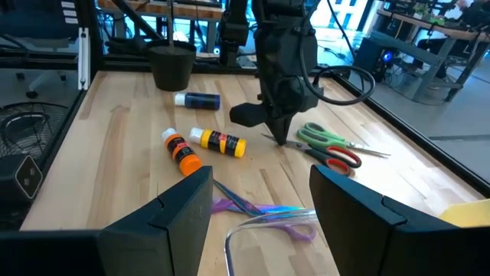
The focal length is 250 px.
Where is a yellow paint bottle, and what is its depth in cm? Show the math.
Location: (213, 140)
Edge pixels: (190, 133), (244, 149)
Size in pixels = √((244 - 190)² + (149 - 133)²) = 56 px
Real size ≈ 10.5 cm
Depth = focal length × real size / size in pixels = 250 × 10.5 / 56 = 46.9 cm
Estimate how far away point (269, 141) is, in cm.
50.3
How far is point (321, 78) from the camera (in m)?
0.843
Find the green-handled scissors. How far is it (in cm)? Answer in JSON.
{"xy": [311, 133], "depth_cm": 53.3}
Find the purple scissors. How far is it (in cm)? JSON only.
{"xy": [246, 206], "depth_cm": 35.7}
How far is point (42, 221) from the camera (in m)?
0.298
